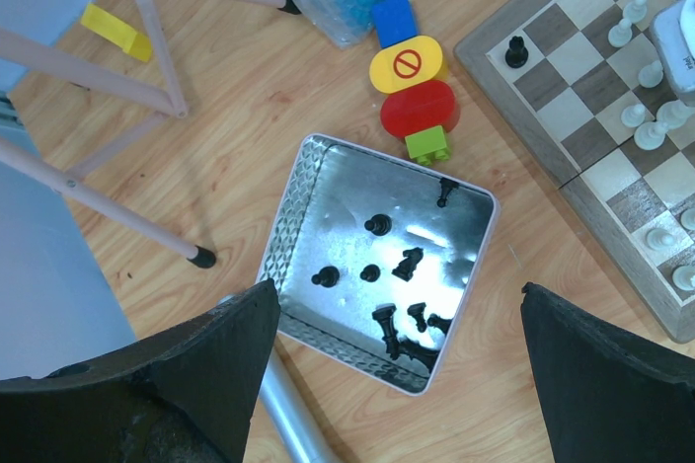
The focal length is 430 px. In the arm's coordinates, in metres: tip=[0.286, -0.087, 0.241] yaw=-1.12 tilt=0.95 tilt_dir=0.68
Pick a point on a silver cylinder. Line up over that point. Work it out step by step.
Silver cylinder: pixel (313, 456)
Spot straight below the gripper: (471, 271)
Error right in the image ≈ -0.140 m
Error up in the image ≈ -0.169 m
Image right, in the arm's axes = (cos(yaw), sin(yaw)) = (cos(-1.12), sin(-1.12)) = (0.436, -0.900)
Image up, in the arm's axes = (-sin(yaw), cos(yaw)) = (0.900, 0.436)
Move = error right × image right + error up × image up = -0.140 × (0.436, -0.900) + (-0.169) × (0.900, 0.436) = (-0.213, 0.052) m
Goal = tip + move = (0.286, -0.087) + (-0.213, 0.052) = (0.073, -0.035) m
Length of the move = √((-0.213)² + 0.052²) = 0.219 m
Lined up before moving (within 0.02 m)? 0.219 ≥ 0.02, so no
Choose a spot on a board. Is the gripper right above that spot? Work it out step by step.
Board: pixel (560, 98)
Spot straight below the gripper: (471, 271)
Error right in the image ≈ 0.064 m
Error up in the image ≈ 0.133 m
Image right, in the arm's axes = (cos(yaw), sin(yaw)) = (cos(-1.12), sin(-1.12)) = (0.436, -0.900)
Image up, in the arm's axes = (-sin(yaw), cos(yaw)) = (0.900, 0.436)
Move = error right × image right + error up × image up = 0.064 × (0.436, -0.900) + 0.133 × (0.900, 0.436) = (0.148, 0.000) m
Goal = tip + move = (0.286, -0.087) + (0.148, 0.000) = (0.434, -0.087) m
Length of the move = √(0.148² + 0.000²) = 0.148 m
Lined up (within 0.02 m)? 0.148 ≥ 0.02, so no
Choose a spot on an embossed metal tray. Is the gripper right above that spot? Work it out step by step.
Embossed metal tray: pixel (353, 183)
Spot straight below the gripper: (471, 271)
Error right in the image ≈ -0.114 m
Error up in the image ≈ 0.076 m
Image right, in the arm's axes = (cos(yaw), sin(yaw)) = (cos(-1.12), sin(-1.12)) = (0.436, -0.900)
Image up, in the arm's axes = (-sin(yaw), cos(yaw)) = (0.900, 0.436)
Move = error right × image right + error up × image up = -0.114 × (0.436, -0.900) + 0.076 × (0.900, 0.436) = (0.019, 0.136) m
Goal = tip + move = (0.286, -0.087) + (0.019, 0.136) = (0.305, 0.049) m
Length of the move = √(0.019² + 0.136²) = 0.137 m
Lined up (within 0.02 m)? 0.137 ≥ 0.02, so no
